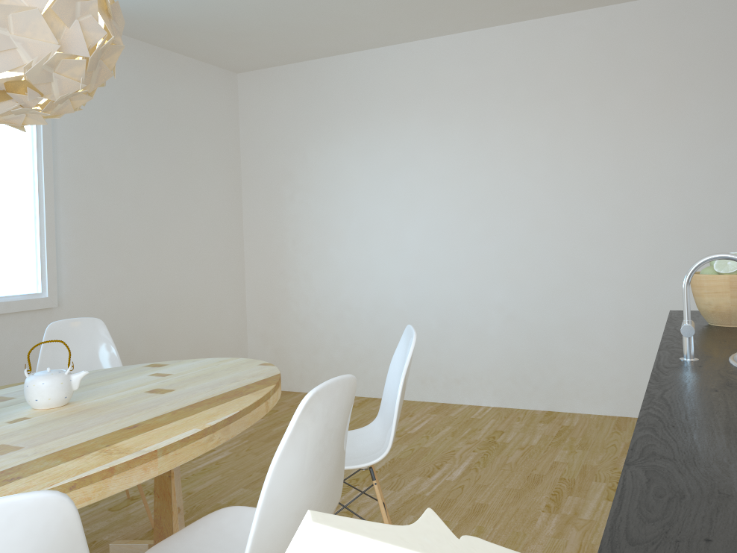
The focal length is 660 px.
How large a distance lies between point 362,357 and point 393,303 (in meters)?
0.51

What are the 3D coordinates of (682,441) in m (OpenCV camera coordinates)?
(0.39, 0.21, 0.84)

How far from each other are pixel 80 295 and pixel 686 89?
4021 mm

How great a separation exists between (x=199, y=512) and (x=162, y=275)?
83.6 inches

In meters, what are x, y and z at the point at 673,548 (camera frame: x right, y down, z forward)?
(0.25, 0.23, 0.57)

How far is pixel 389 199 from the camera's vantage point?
16.5 ft

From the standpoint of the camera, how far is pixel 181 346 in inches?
196

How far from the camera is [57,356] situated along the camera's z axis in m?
3.15

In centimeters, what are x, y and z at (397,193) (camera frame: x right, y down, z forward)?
(22, -63, 500)

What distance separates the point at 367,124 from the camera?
16.6ft

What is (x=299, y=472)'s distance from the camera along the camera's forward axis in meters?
1.49

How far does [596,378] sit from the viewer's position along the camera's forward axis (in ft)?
14.6

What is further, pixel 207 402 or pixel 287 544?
pixel 207 402

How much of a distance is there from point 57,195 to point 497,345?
3.07m

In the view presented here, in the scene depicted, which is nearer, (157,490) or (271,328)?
(157,490)

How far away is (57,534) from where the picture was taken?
0.95 m

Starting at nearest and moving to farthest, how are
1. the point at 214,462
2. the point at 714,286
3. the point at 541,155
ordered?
the point at 714,286, the point at 214,462, the point at 541,155

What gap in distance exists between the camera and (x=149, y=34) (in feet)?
14.6

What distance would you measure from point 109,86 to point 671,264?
3852 mm

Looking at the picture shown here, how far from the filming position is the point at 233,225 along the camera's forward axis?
5.53 m

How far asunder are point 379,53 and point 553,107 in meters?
1.42

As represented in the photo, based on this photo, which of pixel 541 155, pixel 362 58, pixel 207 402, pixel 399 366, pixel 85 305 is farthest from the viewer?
pixel 362 58

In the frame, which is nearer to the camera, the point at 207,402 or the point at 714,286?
the point at 714,286
